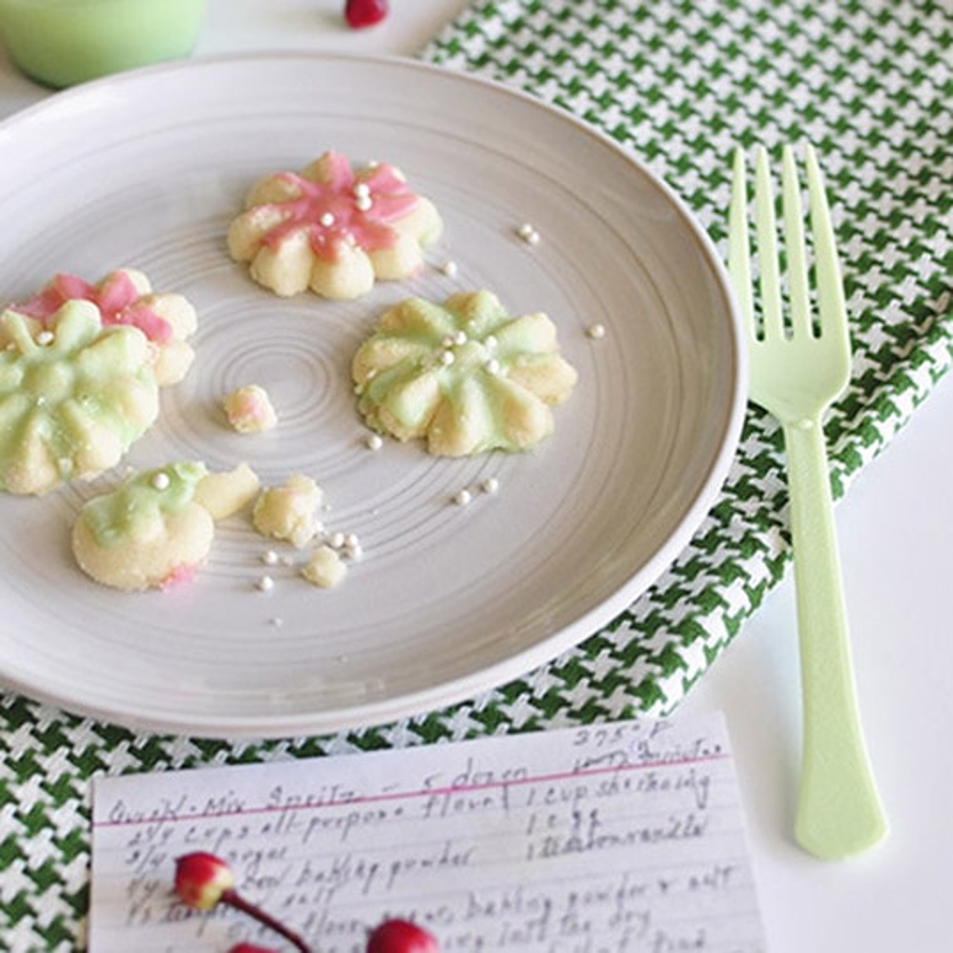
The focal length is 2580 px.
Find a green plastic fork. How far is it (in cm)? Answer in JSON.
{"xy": [803, 406], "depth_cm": 56.9}
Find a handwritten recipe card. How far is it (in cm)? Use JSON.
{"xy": [445, 844], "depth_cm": 49.9}
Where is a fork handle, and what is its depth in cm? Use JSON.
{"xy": [824, 668], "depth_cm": 52.0}
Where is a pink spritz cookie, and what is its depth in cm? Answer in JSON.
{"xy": [333, 229], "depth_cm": 58.9}
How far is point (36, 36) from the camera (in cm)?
64.3
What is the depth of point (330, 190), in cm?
60.1
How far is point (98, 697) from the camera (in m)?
0.502
